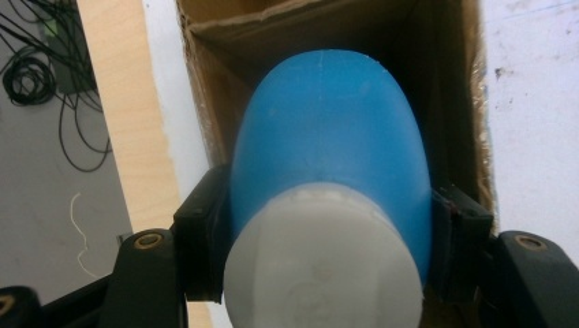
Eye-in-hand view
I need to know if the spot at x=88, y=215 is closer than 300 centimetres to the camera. yes
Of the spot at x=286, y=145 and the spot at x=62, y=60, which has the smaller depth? the spot at x=286, y=145
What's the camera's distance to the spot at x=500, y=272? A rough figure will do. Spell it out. six centimetres
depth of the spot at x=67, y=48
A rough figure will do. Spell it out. one hundred one centimetres
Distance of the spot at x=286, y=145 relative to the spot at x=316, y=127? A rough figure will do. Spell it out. one centimetre
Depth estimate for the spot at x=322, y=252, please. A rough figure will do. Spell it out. six centimetres
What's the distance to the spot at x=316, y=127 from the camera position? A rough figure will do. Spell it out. seven centimetres
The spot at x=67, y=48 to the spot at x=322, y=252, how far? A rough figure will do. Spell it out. one hundred twenty-nine centimetres
